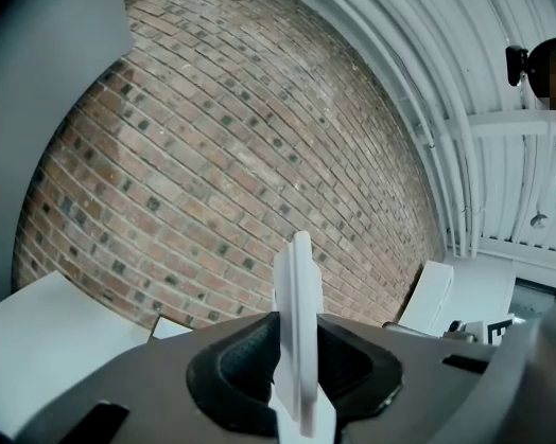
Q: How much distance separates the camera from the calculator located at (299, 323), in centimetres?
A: about 7 cm
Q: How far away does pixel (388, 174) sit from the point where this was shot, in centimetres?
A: about 86 cm
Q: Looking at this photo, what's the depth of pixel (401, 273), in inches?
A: about 41 in
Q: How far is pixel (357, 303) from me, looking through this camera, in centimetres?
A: about 84 cm
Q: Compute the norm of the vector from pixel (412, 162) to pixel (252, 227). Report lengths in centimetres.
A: about 135 cm
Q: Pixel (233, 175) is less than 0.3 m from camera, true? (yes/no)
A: no
